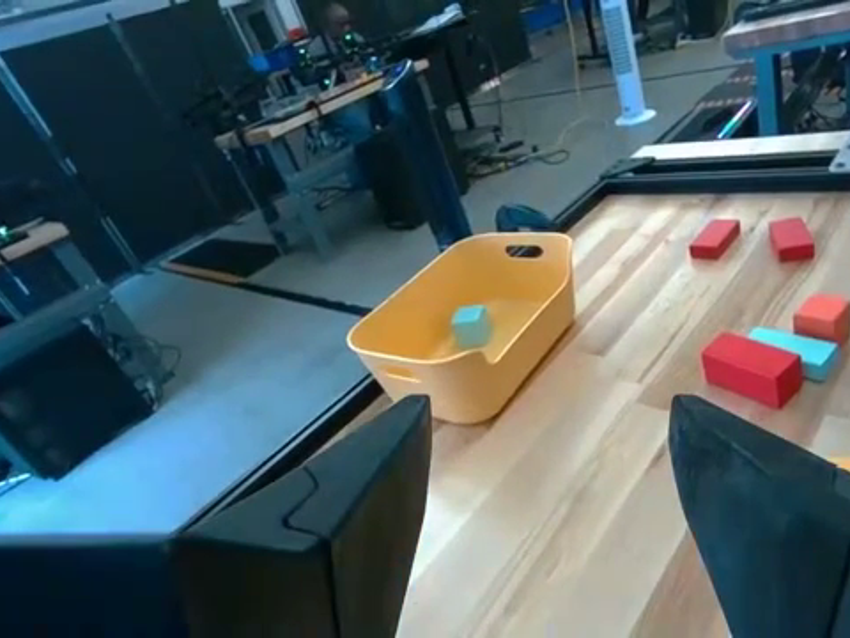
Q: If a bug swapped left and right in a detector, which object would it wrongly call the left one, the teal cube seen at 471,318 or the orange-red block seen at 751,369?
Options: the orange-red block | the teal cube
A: the orange-red block
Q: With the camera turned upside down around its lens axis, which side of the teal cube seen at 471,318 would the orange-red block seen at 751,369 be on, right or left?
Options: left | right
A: left
